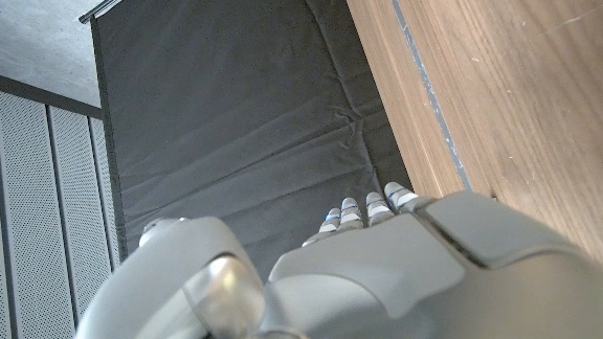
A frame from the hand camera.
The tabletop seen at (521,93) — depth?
Depth: 0.16 meters.
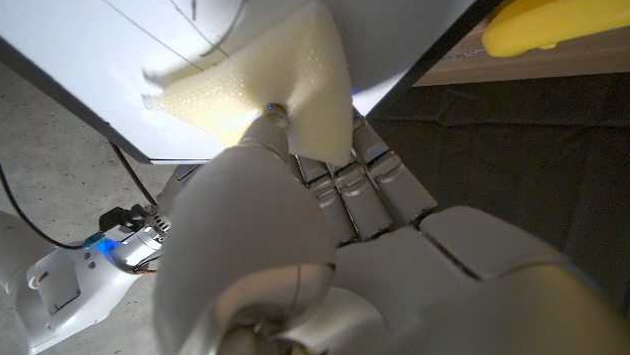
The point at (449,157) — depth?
Depth: 0.63 meters.
